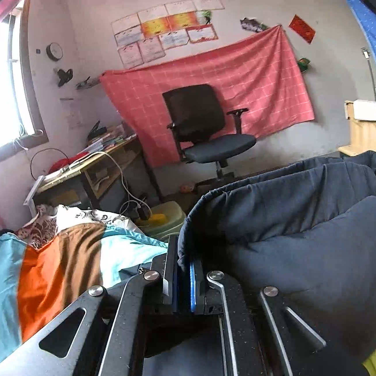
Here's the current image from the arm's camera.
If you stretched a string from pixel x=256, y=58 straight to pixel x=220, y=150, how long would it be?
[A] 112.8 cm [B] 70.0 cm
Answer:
[A] 112.8 cm
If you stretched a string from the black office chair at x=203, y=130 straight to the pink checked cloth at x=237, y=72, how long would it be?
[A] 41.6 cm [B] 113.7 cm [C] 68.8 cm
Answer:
[C] 68.8 cm
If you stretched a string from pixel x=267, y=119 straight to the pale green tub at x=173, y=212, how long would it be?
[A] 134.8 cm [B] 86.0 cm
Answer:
[A] 134.8 cm
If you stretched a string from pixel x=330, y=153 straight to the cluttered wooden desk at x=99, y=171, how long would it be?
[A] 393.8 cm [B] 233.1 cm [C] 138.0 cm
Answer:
[B] 233.1 cm
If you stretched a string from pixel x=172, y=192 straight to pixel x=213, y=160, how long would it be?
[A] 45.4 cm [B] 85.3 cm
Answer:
[B] 85.3 cm
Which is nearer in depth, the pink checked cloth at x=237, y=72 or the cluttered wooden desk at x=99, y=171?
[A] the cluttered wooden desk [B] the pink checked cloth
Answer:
[A] the cluttered wooden desk
